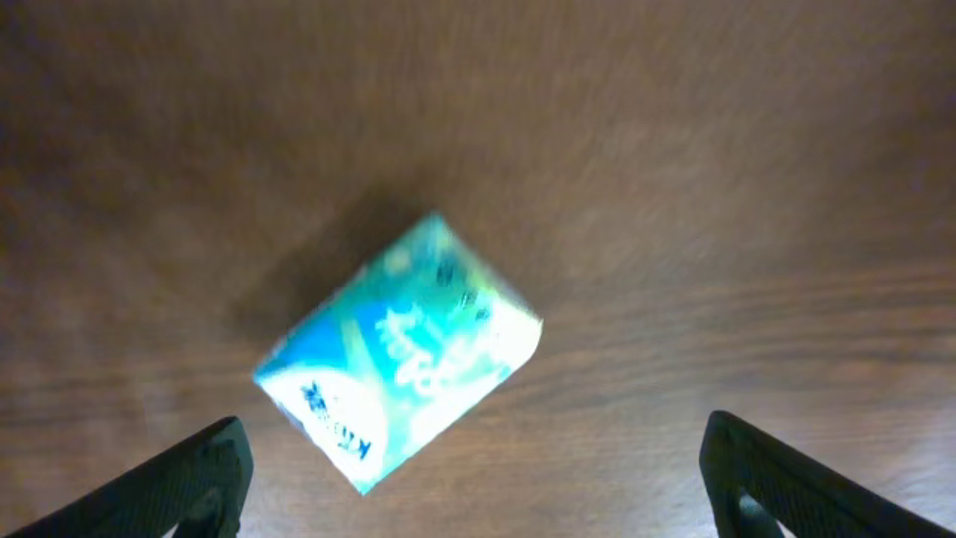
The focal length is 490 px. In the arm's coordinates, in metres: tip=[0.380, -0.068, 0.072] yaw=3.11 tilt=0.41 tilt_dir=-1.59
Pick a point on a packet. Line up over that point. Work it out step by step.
Packet: at (423, 334)
Going straight down, the gripper lands at: (477, 374)
Offset right in the picture ≈ -0.016 m
Offset up in the picture ≈ 0.012 m
Picture right, in the arm's axes = (cos(yaw), sin(yaw)) = (cos(3.11), sin(3.11)) = (-1.000, 0.032)
Picture up, in the arm's axes = (-sin(yaw), cos(yaw)) = (-0.032, -1.000)
Move = offset right * picture right + offset up * picture up = -0.016 * (-1.000, 0.032) + 0.012 * (-0.032, -1.000) = (0.016, -0.013) m
New position = tip + move = (0.380, -0.068) + (0.016, -0.013) = (0.396, -0.081) m
Distance to move = sqrt(0.016^2 + (-0.013)^2) = 0.021 m
Lined up before moving (within 0.02 m)? 0.021 >= 0.02, so no
